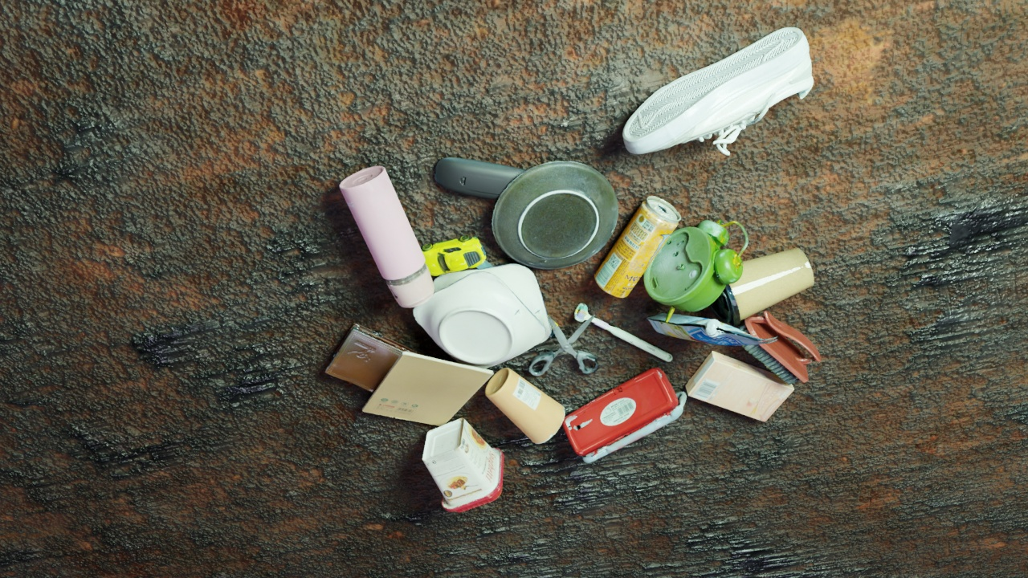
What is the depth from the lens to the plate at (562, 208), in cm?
102.1
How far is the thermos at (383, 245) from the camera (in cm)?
102.3
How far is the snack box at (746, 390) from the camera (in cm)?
122.2
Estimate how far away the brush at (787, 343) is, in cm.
114.5
